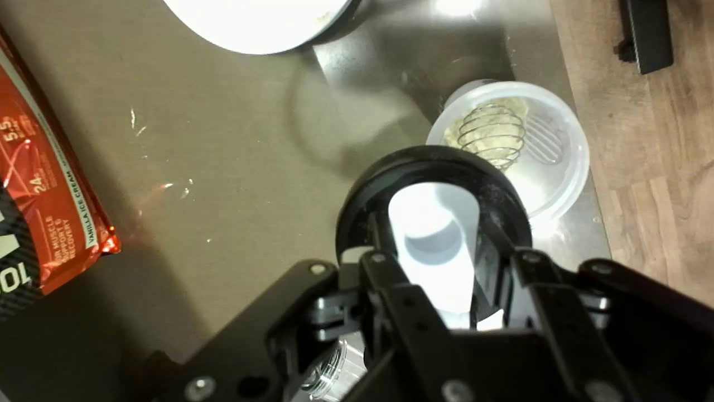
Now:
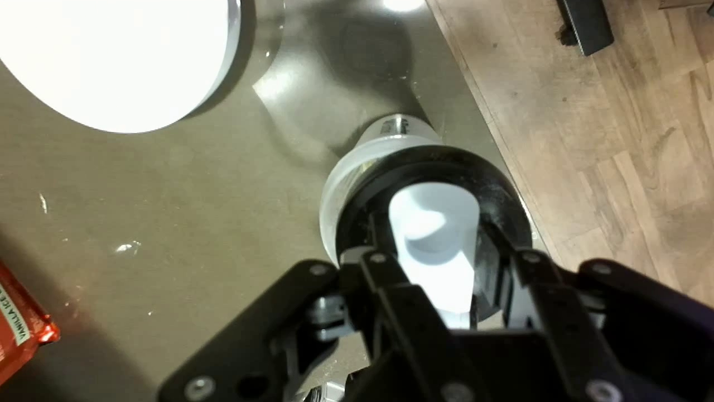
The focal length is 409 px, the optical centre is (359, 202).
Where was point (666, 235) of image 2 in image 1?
[688, 267]
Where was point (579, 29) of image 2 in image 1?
[640, 47]
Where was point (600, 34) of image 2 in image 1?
[660, 55]
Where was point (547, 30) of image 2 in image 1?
[606, 44]
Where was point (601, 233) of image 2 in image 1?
[623, 254]
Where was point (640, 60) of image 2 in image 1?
[695, 87]
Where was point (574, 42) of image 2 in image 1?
[632, 59]
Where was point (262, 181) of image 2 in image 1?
[344, 127]
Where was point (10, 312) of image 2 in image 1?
[84, 216]
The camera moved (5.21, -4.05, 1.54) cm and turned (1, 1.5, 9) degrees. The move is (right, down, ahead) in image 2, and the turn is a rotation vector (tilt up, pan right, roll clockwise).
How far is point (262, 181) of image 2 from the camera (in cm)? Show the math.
Match in image 1: (344, 127)
Lens distortion: small
Without the rotation = (344, 127) rotated by (-1, -1.5, -9) degrees = (322, 138)
Disparity in x = 322 − 262 = 60 px
Pixels from centre = 322 − 359 = -37 px
Depth = (focal length × move right − pixels from centre × move ahead) / disparity = (409 × 5.21 − (-37) × 1.54) / 60 = (2130.89 − (-56.98)) / 60 = 2187.87 / 60 = 36.5 cm
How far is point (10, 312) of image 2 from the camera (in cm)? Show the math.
Match in image 1: (84, 216)
Lens distortion: small
Without the rotation = (84, 216) rotated by (-1, -1.5, -9) degrees = (74, 268)
Disparity in x = 74 − 10 = 64 px
Pixels from centre = 74 − 359 = -285 px
Depth = (focal length × move right − pixels from centre × move ahead) / disparity = (409 × 5.21 − (-285) × 1.54) / 64 = (2130.89 − (-438.9)) / 64 = 2569.79 / 64 = 40.2 cm
